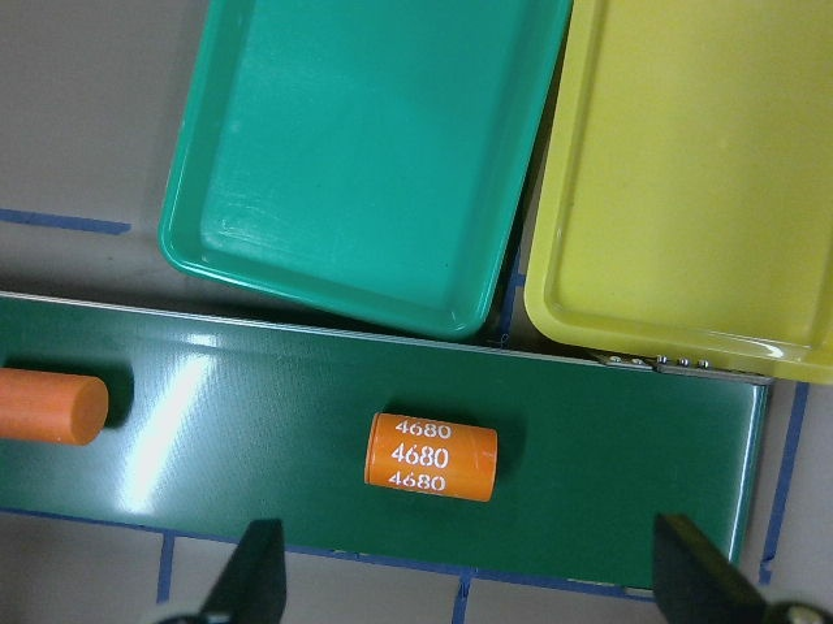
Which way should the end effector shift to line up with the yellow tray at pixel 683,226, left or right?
From what I can see, right.
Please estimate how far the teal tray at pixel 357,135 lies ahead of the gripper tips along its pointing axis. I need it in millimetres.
Roughly 321 mm.
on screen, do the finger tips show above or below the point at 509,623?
In the 2D image, the finger tips are above the point at 509,623.
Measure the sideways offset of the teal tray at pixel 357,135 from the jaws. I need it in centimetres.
Around 6.0 cm left.
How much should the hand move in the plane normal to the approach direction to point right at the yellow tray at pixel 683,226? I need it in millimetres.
Move 188 mm right and 89 mm up.
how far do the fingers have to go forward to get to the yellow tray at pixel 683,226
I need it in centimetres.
The yellow tray at pixel 683,226 is 31.2 cm ahead.
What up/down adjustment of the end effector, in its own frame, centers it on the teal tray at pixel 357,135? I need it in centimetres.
You'd move 15.8 cm up.
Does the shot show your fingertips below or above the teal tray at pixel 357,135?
The fingertips appear below the teal tray at pixel 357,135 in the shot.
